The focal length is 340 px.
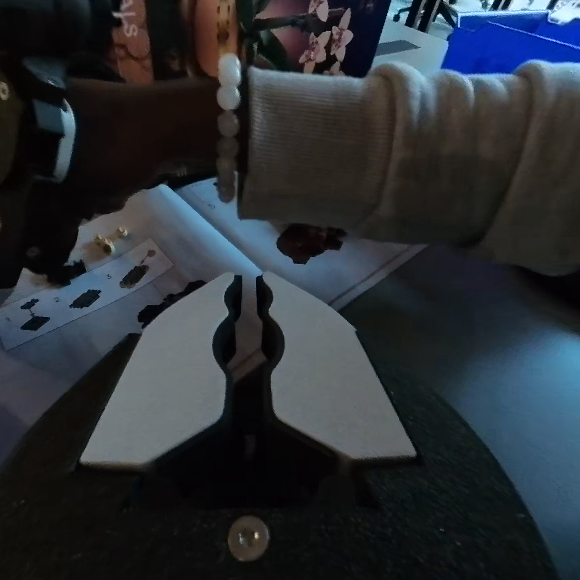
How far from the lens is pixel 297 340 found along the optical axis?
9.3cm

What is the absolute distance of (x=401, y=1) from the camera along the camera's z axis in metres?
3.514

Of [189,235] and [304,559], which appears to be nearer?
[304,559]

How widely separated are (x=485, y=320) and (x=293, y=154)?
0.596 ft

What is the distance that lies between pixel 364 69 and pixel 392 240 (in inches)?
9.45

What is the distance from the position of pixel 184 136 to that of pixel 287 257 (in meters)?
0.125

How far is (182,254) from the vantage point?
240mm

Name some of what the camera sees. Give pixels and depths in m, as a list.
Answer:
- brown brick assembly [309, 245]: 0.278 m
- open instruction booklet [150, 227]: 0.252 m
- grey sleeve [416, 165]: 0.182 m

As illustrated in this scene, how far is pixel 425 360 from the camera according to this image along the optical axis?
227 millimetres

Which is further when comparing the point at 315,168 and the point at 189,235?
the point at 189,235

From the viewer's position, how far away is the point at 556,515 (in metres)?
0.181

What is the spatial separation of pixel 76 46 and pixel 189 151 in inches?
2.26

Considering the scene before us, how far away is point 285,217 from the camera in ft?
0.654

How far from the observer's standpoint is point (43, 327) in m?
0.192

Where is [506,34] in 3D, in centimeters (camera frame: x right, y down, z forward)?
(19.8, -23.8, 35.4)

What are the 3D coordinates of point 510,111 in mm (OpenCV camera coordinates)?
(103, -85, 180)

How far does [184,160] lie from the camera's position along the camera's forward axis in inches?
6.70
